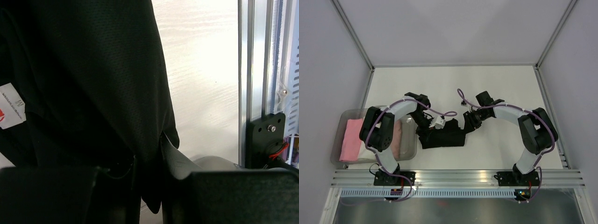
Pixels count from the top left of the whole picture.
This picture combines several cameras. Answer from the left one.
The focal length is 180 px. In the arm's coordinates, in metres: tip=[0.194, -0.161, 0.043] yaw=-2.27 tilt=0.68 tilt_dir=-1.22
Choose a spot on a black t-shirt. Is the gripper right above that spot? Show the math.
Black t-shirt: pixel (93, 70)
Going straight down, the gripper lands at: (135, 120)
Error right in the picture ≈ -0.041 m
Error up in the picture ≈ 0.055 m
Picture right, in the arm's axes = (cos(yaw), sin(yaw)) = (cos(-2.27), sin(-2.27)) = (-0.644, -0.765)
Picture up, in the arm's axes = (-sin(yaw), cos(yaw)) = (0.765, -0.644)
Move = error right * picture right + error up * picture up = -0.041 * (-0.644, -0.765) + 0.055 * (0.765, -0.644) = (0.068, -0.004) m
New position = tip + move = (0.194, -0.161) + (0.068, -0.004) = (0.262, -0.165) m
Length of the move = sqrt(0.068^2 + (-0.004)^2) = 0.068 m
Lined up (within 0.02 m)? 0.068 >= 0.02, so no
